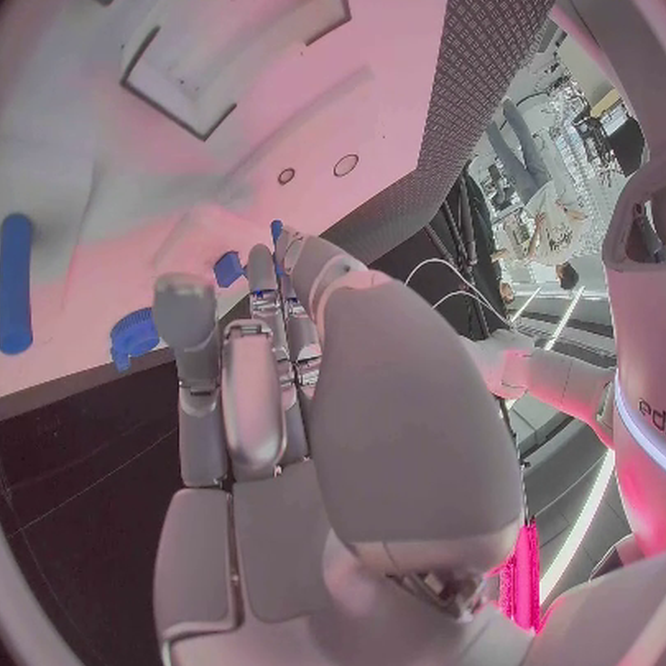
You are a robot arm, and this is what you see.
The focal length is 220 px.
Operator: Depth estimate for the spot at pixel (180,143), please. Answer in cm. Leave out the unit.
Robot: 7.4
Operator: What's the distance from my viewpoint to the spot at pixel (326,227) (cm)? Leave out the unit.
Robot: 25.5
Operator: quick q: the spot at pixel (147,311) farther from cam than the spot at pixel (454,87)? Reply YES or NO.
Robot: YES.
